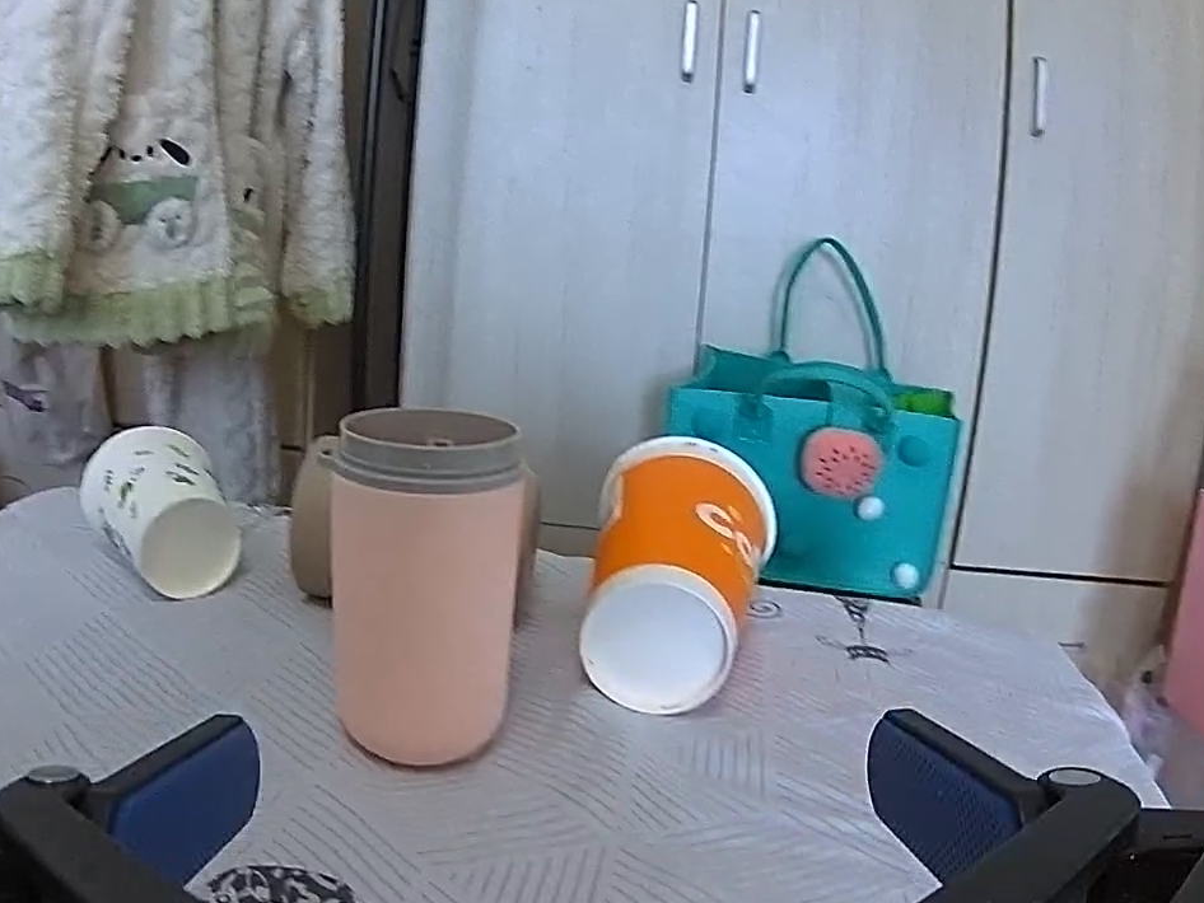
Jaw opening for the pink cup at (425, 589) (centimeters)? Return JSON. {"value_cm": 5.9}
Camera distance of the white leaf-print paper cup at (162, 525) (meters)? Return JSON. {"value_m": 0.404}
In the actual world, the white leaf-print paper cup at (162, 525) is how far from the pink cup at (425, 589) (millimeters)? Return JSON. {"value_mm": 183}
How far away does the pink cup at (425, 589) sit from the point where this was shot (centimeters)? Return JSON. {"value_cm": 28.8}
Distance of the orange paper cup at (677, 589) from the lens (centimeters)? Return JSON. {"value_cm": 34.9}
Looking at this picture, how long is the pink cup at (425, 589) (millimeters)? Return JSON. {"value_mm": 121}
